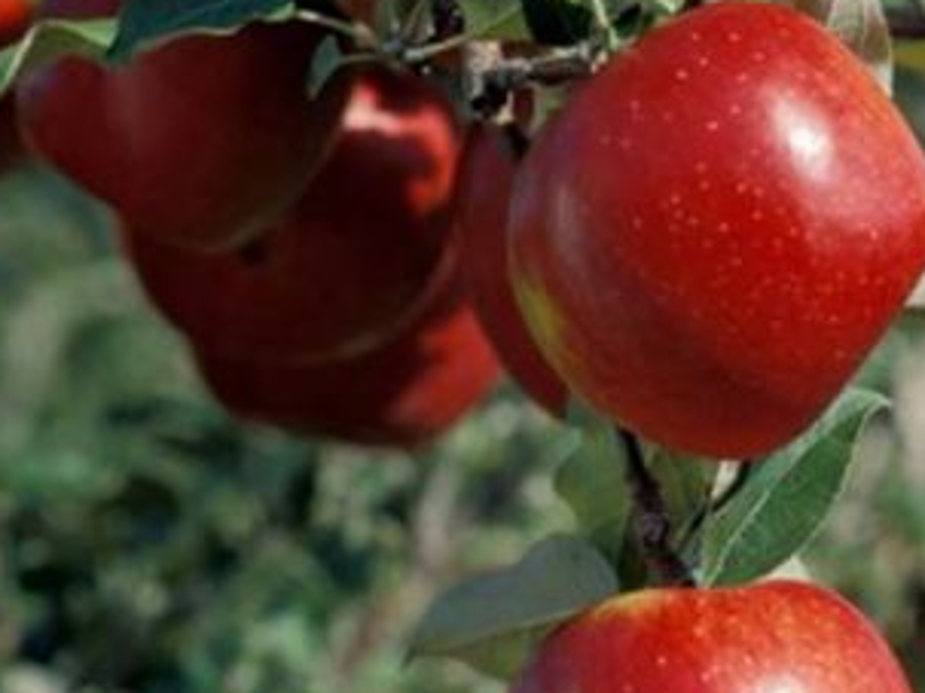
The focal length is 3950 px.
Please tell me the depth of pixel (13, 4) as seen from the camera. 92.9 cm
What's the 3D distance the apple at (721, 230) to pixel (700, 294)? 1.2 cm
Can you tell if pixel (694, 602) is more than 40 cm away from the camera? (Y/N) Y
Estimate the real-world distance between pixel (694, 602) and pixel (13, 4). 28.4 cm
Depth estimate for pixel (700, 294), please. 68.1 cm
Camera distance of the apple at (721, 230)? 68.1 cm
